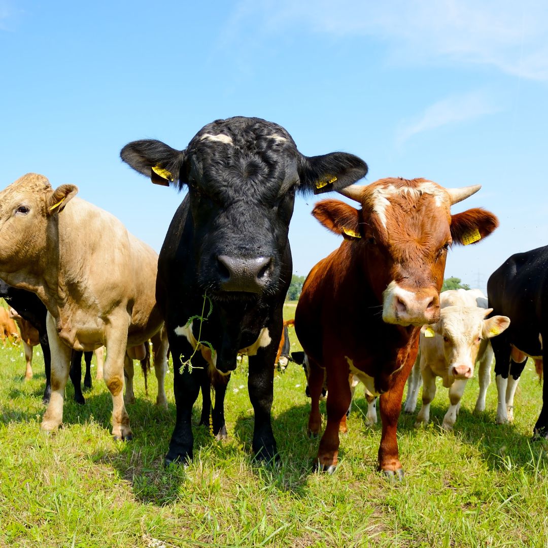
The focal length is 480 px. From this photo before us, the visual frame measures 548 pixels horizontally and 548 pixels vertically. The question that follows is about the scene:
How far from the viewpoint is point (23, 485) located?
3.41m

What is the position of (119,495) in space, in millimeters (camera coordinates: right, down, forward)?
(-1096, 1575, 3420)

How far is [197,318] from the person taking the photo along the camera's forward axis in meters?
4.03

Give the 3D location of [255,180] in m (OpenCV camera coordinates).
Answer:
(-0.13, -0.66, 3.40)

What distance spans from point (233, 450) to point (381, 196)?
8.57ft

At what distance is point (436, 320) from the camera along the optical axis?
3.19 m

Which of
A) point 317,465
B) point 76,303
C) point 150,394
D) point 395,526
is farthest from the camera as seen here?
point 150,394

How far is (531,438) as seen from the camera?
523 cm

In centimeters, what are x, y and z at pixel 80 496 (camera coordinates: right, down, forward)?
(-133, 153, 332)

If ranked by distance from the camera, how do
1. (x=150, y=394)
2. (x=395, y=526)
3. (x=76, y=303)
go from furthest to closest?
(x=150, y=394)
(x=76, y=303)
(x=395, y=526)

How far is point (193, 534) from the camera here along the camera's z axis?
119 inches

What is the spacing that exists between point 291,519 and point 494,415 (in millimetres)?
4586

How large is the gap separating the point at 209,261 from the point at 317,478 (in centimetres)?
197

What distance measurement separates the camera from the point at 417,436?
5156mm

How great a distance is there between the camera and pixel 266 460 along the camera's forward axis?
4.14 meters

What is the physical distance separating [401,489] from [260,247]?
2.17m

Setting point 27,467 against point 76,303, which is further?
point 76,303

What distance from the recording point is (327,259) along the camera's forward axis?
5.85 m

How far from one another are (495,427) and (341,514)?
3.35 meters

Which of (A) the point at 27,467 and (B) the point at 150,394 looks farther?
(B) the point at 150,394

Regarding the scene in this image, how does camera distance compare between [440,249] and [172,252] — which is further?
[172,252]

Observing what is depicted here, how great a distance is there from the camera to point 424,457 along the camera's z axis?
441cm

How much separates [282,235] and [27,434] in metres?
3.15
